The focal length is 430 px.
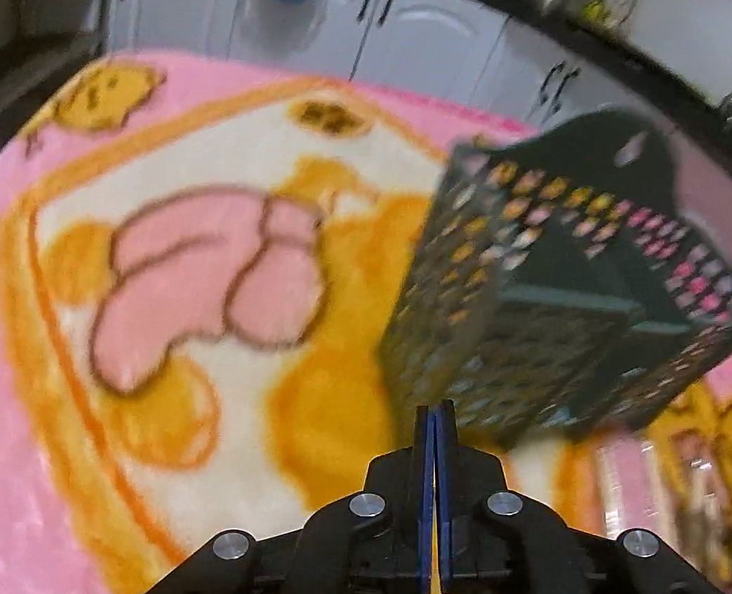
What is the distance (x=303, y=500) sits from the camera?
0.164 meters

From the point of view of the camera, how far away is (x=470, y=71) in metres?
1.247

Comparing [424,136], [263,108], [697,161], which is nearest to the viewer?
[263,108]

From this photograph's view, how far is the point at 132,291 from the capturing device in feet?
0.703

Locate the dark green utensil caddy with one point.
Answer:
[559, 292]

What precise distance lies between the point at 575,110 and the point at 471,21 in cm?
54.6

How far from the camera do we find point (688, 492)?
0.203 m

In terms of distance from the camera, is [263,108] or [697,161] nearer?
[263,108]

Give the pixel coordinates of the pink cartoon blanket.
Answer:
(7, 307)

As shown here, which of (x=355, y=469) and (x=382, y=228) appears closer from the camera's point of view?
(x=355, y=469)

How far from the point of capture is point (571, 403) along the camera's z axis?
8.08 inches

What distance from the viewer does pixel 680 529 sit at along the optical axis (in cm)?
18.3

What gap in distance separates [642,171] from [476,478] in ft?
0.567

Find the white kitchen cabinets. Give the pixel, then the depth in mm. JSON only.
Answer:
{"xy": [427, 31], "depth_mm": 1145}

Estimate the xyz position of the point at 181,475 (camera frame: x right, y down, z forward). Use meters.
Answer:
(-0.079, 0.072, 0.158)

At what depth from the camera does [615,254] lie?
0.649ft

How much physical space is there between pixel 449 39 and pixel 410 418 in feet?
4.354

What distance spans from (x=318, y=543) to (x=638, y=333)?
0.465 feet

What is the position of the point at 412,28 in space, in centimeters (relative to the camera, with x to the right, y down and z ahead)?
(11.4, -82.5, 113.7)

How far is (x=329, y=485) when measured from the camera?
0.172 m
